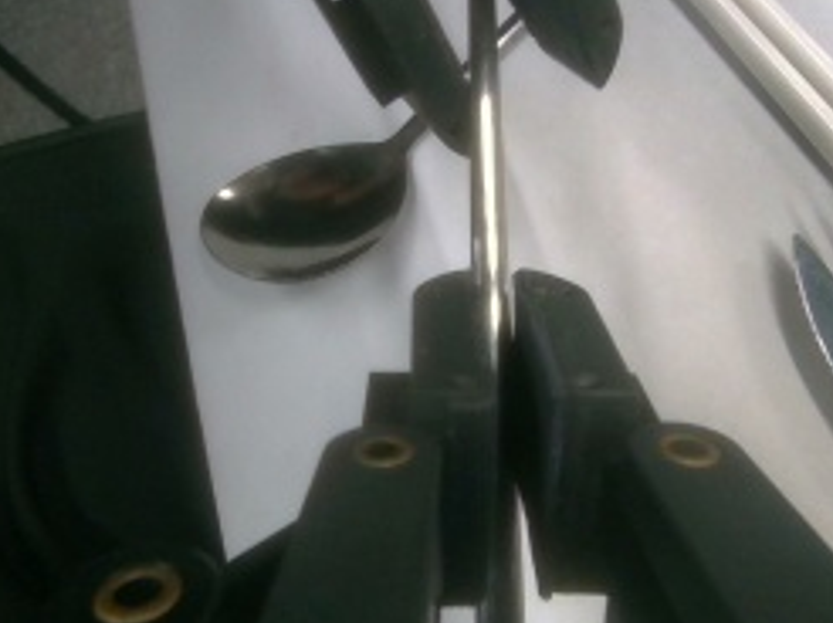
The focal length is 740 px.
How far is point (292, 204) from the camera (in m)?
0.16
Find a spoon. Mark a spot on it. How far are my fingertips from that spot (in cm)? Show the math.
Where the fingertips would meet: pixel (487, 325), depth ≈ 11.2 cm
Spoon: pixel (306, 208), depth ≈ 16.4 cm
Forward = object depth − fingertip depth = 16.4 − 11.2 = 5.2 cm
Right of the fingertips ≈ -3.6 cm
Down from the fingertips ≈ -2.3 cm
Distance = √(forward² + right² + down²) = √(5.2² + (-3.6)² + (-2.3)²) = 6.7 cm
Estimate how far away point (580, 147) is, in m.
0.18
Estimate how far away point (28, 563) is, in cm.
20.3
